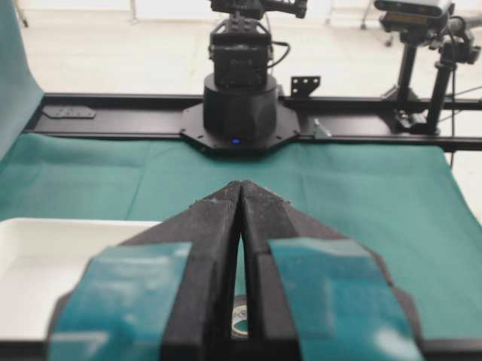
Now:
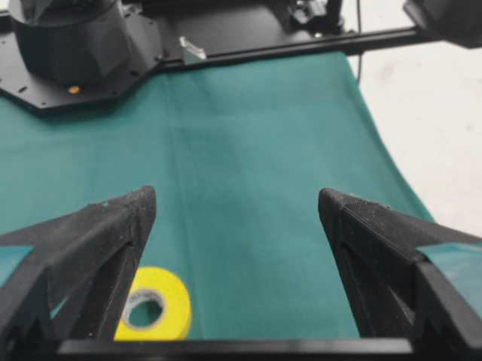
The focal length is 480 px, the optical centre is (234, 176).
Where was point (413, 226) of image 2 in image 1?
on the gripper
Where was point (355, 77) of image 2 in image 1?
[449, 164]
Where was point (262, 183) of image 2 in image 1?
[369, 215]
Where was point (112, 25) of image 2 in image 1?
[269, 102]
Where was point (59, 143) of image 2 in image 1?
[219, 173]
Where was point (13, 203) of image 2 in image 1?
[187, 201]
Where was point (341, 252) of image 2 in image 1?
on the gripper
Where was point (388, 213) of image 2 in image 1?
on the gripper
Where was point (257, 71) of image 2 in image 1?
[369, 151]
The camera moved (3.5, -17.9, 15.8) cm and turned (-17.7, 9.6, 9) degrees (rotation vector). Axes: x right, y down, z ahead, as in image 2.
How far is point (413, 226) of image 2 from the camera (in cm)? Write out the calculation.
Match in image 1: it moves with the camera, so can't triangulate
Depth ≈ 11.6 cm
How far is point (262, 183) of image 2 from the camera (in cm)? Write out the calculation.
Match in image 1: (369, 215)
Lens distortion: small
Corrected for the turn = (369, 215) rotated by (17.7, -9.6, -9) degrees = (280, 51)
Shift in y = 51 - 183 = -132 px
Pixels from centre = 51 - 176 = -125 px
Depth = (focal length · move down - pixels from centre · move ahead) / shift = (480 · (-17.9) - (-125) · 15.8) / (-132) = (-8592 - (-1975)) / (-132) = -6617 / (-132) = 50.1 cm
